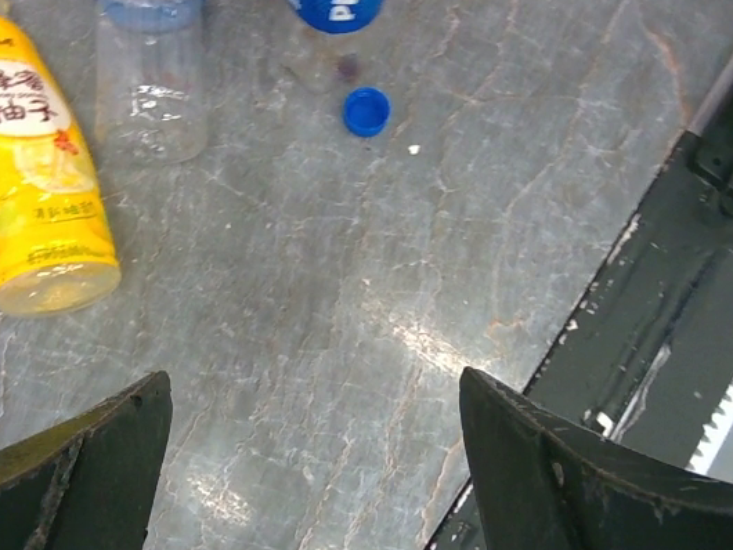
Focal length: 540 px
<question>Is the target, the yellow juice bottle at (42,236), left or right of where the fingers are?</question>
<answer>Left.</answer>
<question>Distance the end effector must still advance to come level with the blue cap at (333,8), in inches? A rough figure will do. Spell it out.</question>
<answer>Nine inches.</answer>
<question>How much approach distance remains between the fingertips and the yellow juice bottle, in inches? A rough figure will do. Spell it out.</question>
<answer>Five inches.</answer>
